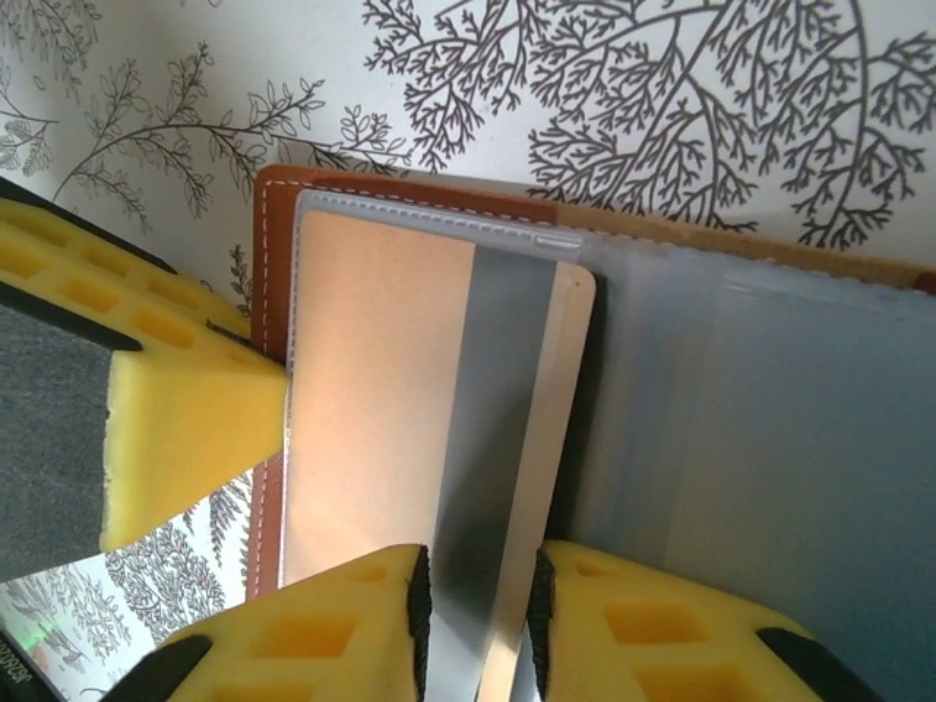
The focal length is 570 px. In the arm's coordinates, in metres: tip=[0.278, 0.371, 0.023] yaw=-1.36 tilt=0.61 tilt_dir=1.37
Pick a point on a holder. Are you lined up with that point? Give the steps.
Holder: at (274, 265)
Spot straight below the gripper: (479, 568)
Gap right in the image ~ -0.045 m
Gap up in the image ~ 0.048 m
Image right, in the arm's axes = (cos(yaw), sin(yaw)) = (cos(-1.36), sin(-1.36)) = (0.209, -0.978)
Image up, in the arm's axes = (-sin(yaw), cos(yaw)) = (0.978, 0.209)
Move = gap right * image right + gap up * image up = -0.045 * (0.209, -0.978) + 0.048 * (0.978, 0.209) = (0.038, 0.054) m
Target = tip + move = (0.278, 0.371) + (0.038, 0.054) = (0.316, 0.425) m
Distance to move = sqrt(0.038**2 + 0.054**2) = 0.066 m
Lined up (within 0.02 m)? 0.066 >= 0.02, so no
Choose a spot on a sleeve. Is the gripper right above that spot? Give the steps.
Sleeve: at (380, 233)
Spot straight below the gripper: (479, 568)
Gap right in the image ~ -0.018 m
Gap up in the image ~ 0.054 m
Image right, in the arm's axes = (cos(yaw), sin(yaw)) = (cos(-1.36), sin(-1.36)) = (0.209, -0.978)
Image up, in the arm's axes = (-sin(yaw), cos(yaw)) = (0.978, 0.209)
Move = gap right * image right + gap up * image up = -0.018 * (0.209, -0.978) + 0.054 * (0.978, 0.209) = (0.049, 0.029) m
Target = tip + move = (0.278, 0.371) + (0.049, 0.029) = (0.327, 0.400) m
Distance to move = sqrt(0.049**2 + 0.029**2) = 0.057 m
Lined up (within 0.02 m)? 0.057 >= 0.02, so no
